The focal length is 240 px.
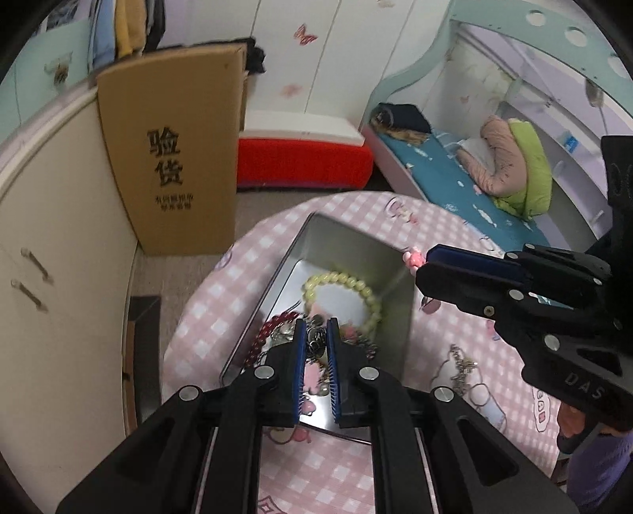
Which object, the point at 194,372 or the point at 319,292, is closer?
the point at 194,372

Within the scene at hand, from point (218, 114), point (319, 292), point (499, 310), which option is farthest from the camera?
point (218, 114)

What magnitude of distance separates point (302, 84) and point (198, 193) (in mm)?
902

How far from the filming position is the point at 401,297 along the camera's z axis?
187 millimetres

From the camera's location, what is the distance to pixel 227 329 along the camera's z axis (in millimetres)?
186

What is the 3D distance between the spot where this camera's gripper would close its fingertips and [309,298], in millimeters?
82

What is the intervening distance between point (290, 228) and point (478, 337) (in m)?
0.256

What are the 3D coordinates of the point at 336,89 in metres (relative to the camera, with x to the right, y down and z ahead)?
(0.108, -1.037, 1.173)

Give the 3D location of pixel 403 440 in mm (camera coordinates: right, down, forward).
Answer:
(22, 45, 48)

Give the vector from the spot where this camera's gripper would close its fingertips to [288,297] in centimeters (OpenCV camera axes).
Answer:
(-2.6, -0.6, 8.3)

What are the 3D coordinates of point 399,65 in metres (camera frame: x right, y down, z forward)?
(0.495, -1.212, 1.053)

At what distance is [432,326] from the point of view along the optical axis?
0.233 metres

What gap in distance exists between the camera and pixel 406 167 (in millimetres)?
1083

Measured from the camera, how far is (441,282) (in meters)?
0.103

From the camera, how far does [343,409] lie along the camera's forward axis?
6.7 cm

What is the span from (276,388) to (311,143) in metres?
1.213

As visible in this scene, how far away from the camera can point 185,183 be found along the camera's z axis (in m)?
0.714

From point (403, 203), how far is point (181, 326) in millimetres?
329

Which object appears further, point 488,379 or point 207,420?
point 488,379

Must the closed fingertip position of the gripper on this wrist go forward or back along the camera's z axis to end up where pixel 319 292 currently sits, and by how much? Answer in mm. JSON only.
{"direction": "forward", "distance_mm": 93}

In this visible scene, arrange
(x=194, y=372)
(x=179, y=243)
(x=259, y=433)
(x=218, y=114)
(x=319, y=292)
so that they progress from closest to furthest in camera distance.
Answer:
(x=259, y=433) < (x=194, y=372) < (x=319, y=292) < (x=218, y=114) < (x=179, y=243)

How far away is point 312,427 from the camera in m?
0.103

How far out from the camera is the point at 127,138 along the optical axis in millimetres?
494

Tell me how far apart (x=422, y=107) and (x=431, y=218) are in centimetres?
151.8

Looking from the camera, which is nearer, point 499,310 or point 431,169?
point 499,310

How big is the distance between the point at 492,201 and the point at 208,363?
62.26 inches

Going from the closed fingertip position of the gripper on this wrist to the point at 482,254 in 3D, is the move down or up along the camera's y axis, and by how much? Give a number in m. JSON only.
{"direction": "up", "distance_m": 0.040}
